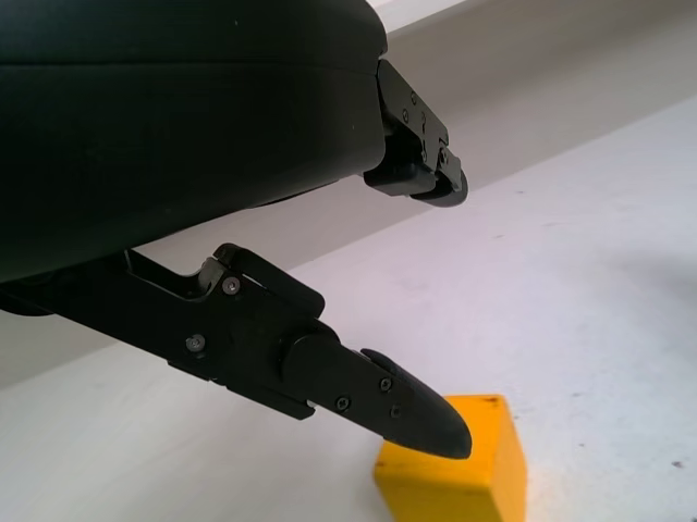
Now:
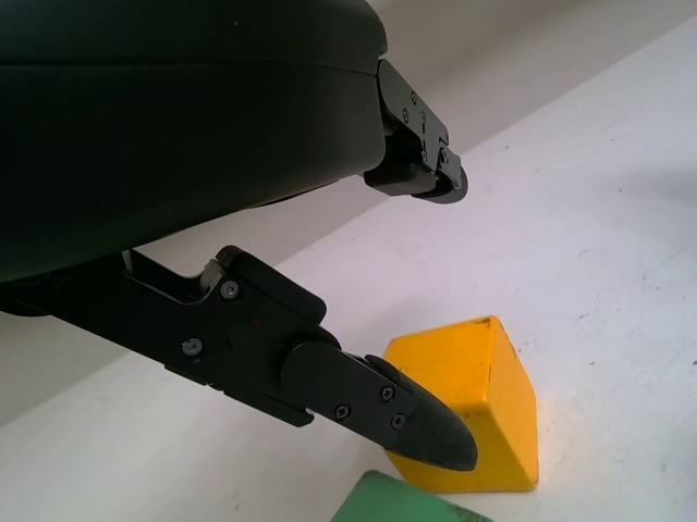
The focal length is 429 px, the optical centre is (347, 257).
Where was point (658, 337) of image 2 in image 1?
[644, 431]
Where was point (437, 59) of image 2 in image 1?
[461, 91]
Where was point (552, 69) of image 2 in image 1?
[570, 117]
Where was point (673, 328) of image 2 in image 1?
[658, 425]
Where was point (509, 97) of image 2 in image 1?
[524, 138]
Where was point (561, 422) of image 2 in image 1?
[548, 499]
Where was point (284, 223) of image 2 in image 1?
[292, 232]
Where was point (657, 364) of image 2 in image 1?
[640, 458]
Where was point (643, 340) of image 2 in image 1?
[629, 431]
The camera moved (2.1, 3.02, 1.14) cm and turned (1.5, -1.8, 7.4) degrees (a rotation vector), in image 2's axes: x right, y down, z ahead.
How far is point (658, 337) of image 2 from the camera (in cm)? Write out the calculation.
Match in image 1: (644, 431)
Lens distortion: small
With the camera's turn undone = (644, 431) rotated by (-1.5, 1.8, -7.4) degrees = (689, 406)
Shift in y = 406 − 337 = 69 px
Pixels from centre = 406 − 257 = 149 px
Depth = (focal length × move down − pixels from centre × move ahead) / shift = (429 × 3.02 − 149 × 1.14) / 69 = (1295.58 − 169.86) / 69 = 1125.72 / 69 = 16.3 cm
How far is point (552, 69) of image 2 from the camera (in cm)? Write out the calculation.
Match in image 1: (570, 117)
Lens distortion: small
With the camera's turn undone = (570, 117) rotated by (-1.5, 1.8, -7.4) degrees = (566, 99)
Shift in y = 99 − 69 = 30 px
Pixels from centre = 99 − 257 = -158 px
Depth = (focal length × move down − pixels from centre × move ahead) / shift = (429 × 3.02 − (-158) × 1.14) / 30 = (1295.58 − (-180.12)) / 30 = 1475.7 / 30 = 49.2 cm
